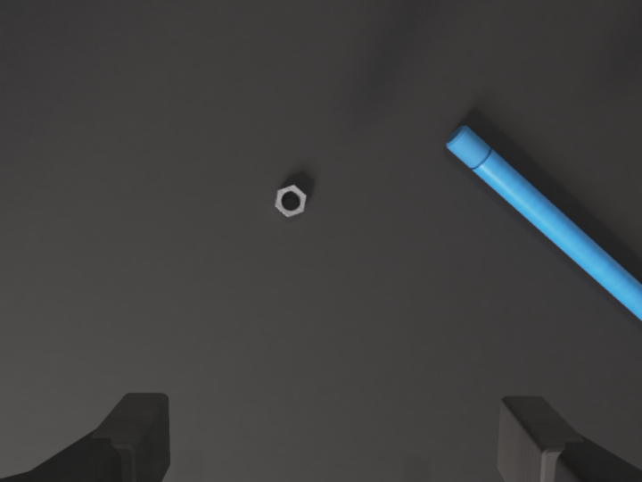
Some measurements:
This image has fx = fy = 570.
**how far forward along the gripper's pointing direction is the pen relative to the finger tips
In millimeters, please.**
91

**Robot hand: nearer to pixel (286, 167) or to pixel (634, 311)?**
pixel (286, 167)

**Please find the distance between the nut and the gripper's fingertips. In millimeters, please.**
93

**Looking at this frame, should the TCP go left to align with the pen? Yes or no?**
no

**how far to pixel (390, 323) from the fingertips
In millimeters, please.**
94

